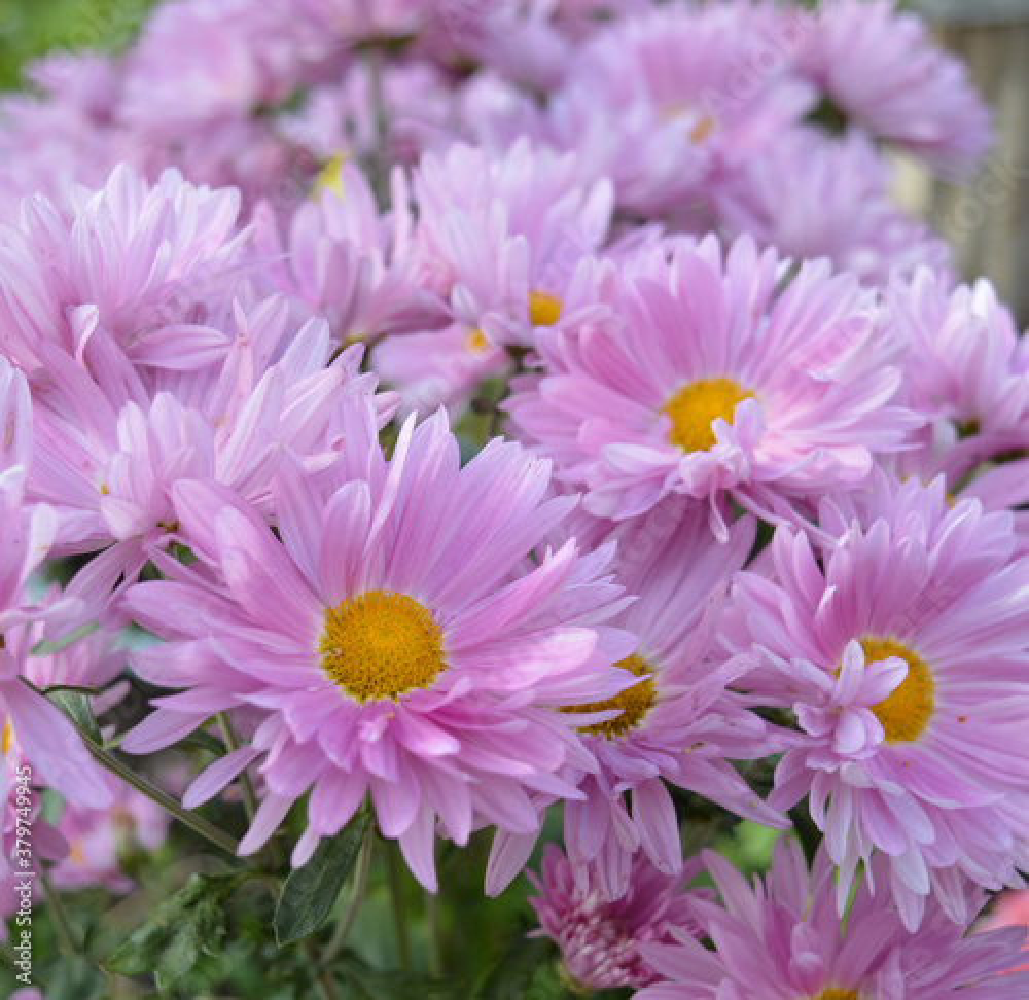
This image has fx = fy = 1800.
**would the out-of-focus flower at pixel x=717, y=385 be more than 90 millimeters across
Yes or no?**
no

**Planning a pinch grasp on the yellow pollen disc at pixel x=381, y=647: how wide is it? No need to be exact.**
about 16 millimeters

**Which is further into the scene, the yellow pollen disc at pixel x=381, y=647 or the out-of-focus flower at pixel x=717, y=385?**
the out-of-focus flower

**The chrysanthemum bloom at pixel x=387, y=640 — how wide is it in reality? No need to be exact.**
about 62 millimeters

